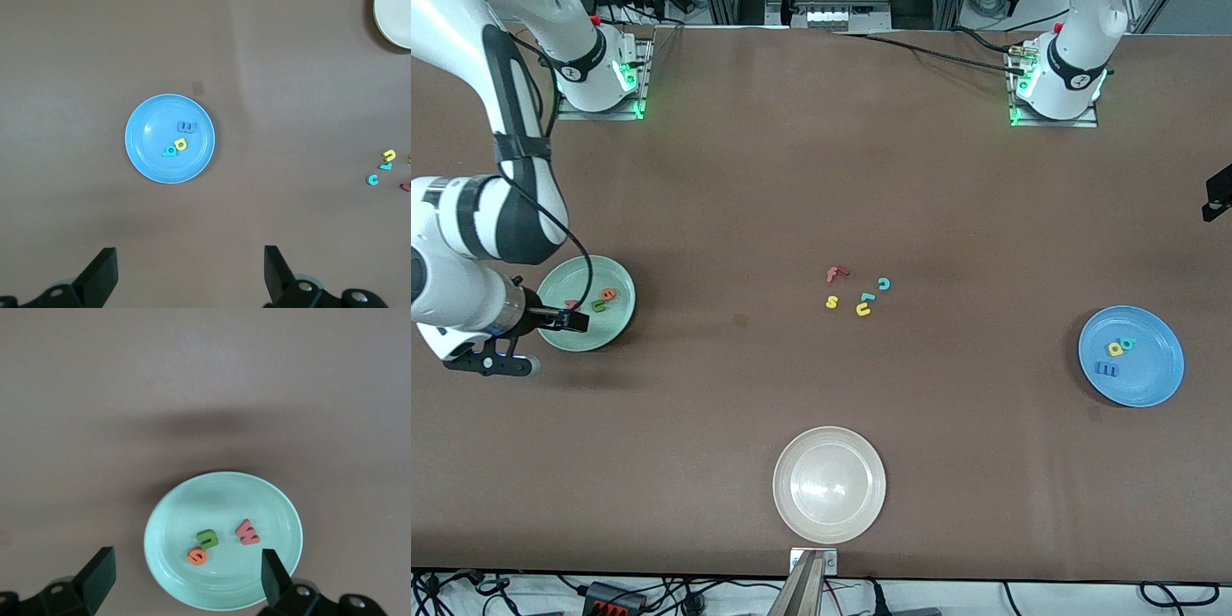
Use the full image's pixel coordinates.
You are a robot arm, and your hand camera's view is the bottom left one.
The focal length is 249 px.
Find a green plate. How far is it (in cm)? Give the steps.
Position in the image: (270, 499)
Edges: (143, 541), (302, 541)
Size in the image = 302 - 143 = 159 px
Actual size ≈ 19.8 cm
Depth = focal length · actual size / size in the image = 249 · 19.8 / 159 = 31.0 cm
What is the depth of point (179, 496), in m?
0.31
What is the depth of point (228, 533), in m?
0.33
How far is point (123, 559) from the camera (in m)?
0.34
